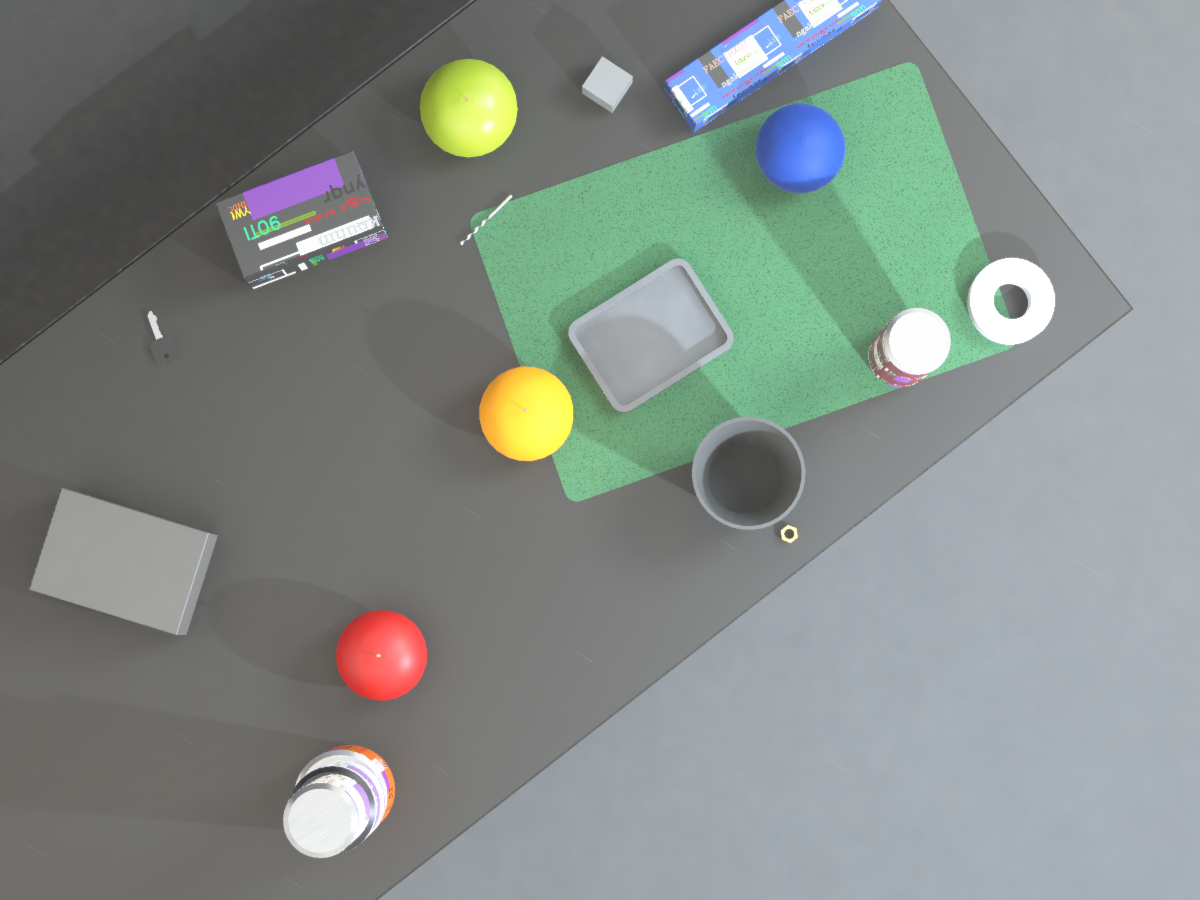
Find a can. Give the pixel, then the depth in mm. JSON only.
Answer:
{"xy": [326, 816], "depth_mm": 2122}

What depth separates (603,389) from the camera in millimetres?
2497

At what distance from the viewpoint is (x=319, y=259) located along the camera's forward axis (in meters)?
2.490

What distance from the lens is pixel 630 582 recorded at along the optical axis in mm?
2500

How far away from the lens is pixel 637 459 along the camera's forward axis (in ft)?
8.221

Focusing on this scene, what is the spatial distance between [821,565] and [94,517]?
97.3cm

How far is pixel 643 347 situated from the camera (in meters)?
2.508

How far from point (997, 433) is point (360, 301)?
914 millimetres

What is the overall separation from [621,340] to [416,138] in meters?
0.242

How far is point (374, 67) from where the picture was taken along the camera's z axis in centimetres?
316.3

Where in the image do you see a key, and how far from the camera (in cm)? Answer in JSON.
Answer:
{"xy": [161, 343], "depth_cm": 250.5}

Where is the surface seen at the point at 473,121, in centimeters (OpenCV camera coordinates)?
(-10.3, -26.8, 245.1)

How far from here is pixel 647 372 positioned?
2.507 meters

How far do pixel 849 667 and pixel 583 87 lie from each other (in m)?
0.893

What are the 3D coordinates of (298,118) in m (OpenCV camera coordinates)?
(-0.314, -0.346, 3.127)

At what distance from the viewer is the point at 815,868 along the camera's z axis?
3144mm
